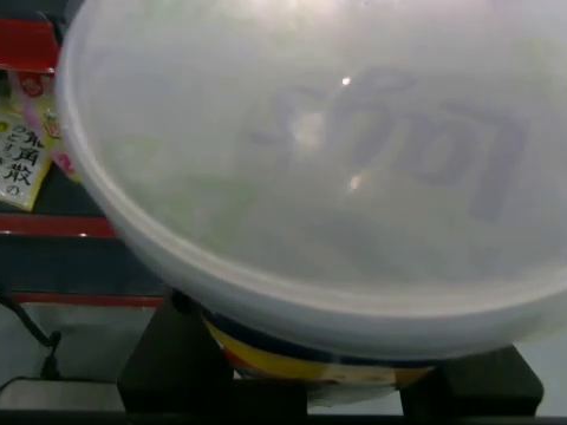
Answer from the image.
<question>i need the depth for point x=108, y=358</question>
<answer>1085 mm</answer>
<question>How much distance separates the camera from point x=34, y=365?</question>
<answer>1036 mm</answer>
<question>How far off is point x=105, y=340 from whoever took this picture?</question>
<answer>1098 mm</answer>
